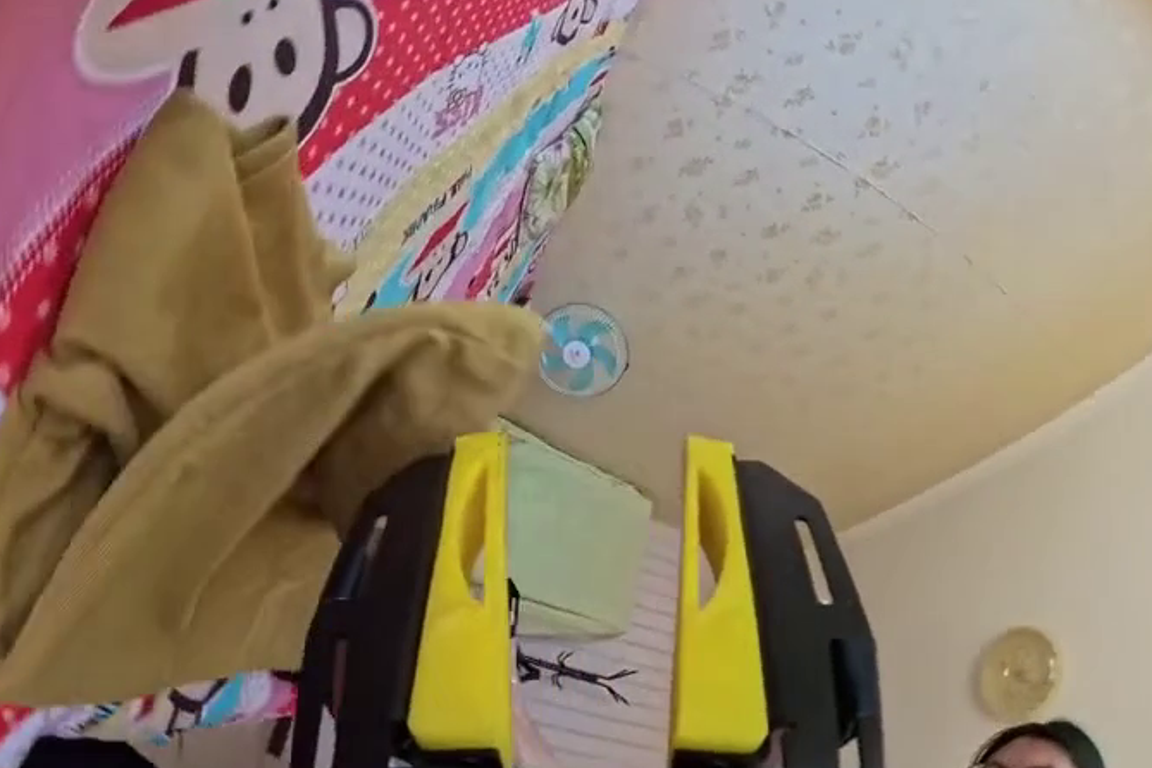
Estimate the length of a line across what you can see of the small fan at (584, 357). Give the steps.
Real size ≈ 36.5 cm
Opposite edges: (584, 303), (584, 398)
Size in the image = 398 − 303 = 95 px
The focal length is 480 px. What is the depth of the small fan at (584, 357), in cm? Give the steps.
Distance = focal length × real size / size in the image = 480 × 36.5 / 95 = 184.4 cm
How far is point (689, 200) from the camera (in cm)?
150.3
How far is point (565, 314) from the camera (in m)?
1.787
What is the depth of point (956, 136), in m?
1.078
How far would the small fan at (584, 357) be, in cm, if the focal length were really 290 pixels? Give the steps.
Distance = focal length × real size / size in the image = 290 × 36.5 / 95 = 111.4 cm
